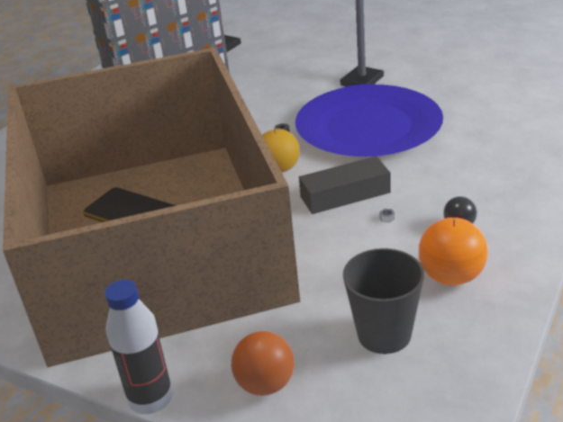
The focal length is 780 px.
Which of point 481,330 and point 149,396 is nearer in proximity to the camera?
point 149,396

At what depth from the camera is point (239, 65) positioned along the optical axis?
150.6 centimetres

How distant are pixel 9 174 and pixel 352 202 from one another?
17.89 inches

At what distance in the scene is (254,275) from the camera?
89.9 cm

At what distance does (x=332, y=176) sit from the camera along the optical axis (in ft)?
3.581

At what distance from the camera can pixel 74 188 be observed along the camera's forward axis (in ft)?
3.908

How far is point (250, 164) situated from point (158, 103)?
239 millimetres

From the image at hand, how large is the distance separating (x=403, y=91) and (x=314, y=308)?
1.766ft

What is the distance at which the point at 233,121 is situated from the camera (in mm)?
1081

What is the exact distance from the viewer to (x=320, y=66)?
1472 millimetres

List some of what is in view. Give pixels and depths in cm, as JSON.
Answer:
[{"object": "plate", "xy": [368, 120], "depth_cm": 128.0}, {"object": "ball", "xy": [460, 209], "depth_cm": 99.9}, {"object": "bottle", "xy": [137, 349], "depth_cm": 77.0}, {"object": "cup", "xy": [384, 281], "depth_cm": 88.2}]

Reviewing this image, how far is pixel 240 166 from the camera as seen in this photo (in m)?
1.125

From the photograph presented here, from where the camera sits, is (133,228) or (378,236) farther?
(378,236)

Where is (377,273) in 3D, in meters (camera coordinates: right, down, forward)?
(0.109, 0.070, 0.878)

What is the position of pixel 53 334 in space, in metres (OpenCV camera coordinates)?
(-0.251, 0.136, 0.868)

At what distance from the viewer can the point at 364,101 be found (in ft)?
4.360

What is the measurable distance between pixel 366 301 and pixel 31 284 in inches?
13.77
